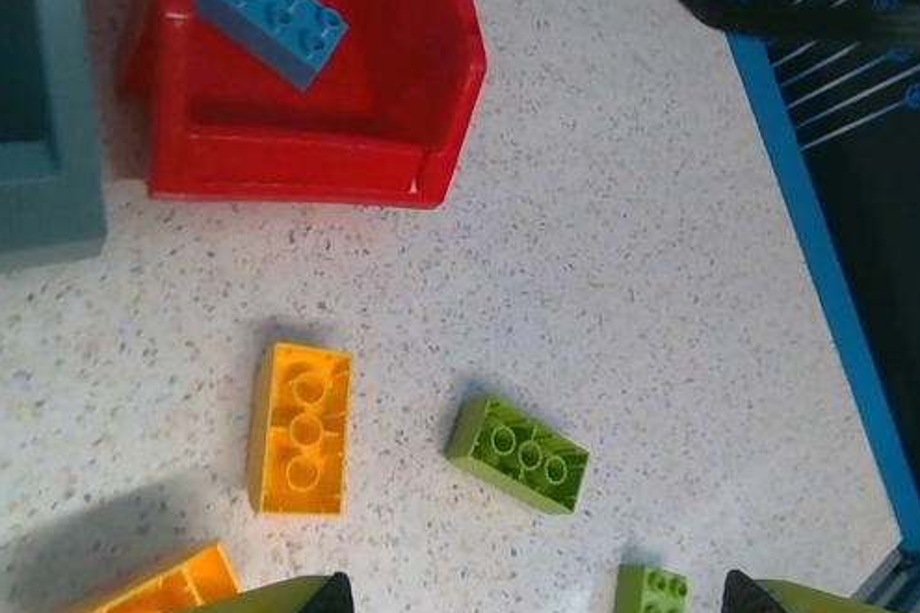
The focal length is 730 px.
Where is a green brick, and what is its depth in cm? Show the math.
Pixel: (499, 444)
Endpoints: (458, 422), (579, 486)
Size in pixels = sqrt((579 - 458)^2 + (486 - 422)^2) = 137 px
Real size ≈ 6.7 cm
Depth = focal length * real size / size in pixels = 730 * 6.7 / 137 = 35.7 cm
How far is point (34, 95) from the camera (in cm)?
20.1
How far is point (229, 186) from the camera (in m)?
0.265
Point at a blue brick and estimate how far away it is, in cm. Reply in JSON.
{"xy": [262, 8], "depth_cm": 29.7}
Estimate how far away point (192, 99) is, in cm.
29.1
